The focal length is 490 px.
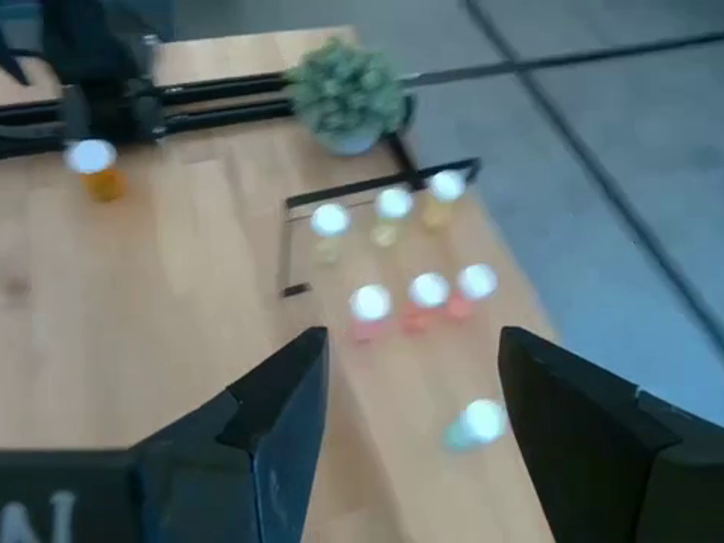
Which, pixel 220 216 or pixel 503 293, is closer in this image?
pixel 503 293

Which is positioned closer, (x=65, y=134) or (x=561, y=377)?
(x=561, y=377)

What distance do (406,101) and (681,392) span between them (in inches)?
54.30

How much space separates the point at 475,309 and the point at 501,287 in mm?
38

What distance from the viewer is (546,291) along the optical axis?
1.60 meters

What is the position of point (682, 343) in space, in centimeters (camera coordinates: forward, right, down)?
(159.6, 107.8, 24.1)

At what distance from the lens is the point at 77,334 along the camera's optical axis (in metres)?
0.52

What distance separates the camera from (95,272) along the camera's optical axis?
56.1cm

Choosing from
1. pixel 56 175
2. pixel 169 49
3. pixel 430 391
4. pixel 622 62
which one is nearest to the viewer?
pixel 430 391

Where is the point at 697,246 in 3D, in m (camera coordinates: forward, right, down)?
(1.846, 1.308, -0.097)

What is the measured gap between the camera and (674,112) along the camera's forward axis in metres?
2.25

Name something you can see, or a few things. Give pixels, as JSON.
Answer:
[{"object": "shelf", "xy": [380, 192]}]

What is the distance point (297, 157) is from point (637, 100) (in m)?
2.19

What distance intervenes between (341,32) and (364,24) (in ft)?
5.01

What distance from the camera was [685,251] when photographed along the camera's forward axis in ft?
5.98

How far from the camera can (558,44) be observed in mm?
2379

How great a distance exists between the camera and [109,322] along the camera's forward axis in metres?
0.54

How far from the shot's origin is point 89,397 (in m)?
0.49
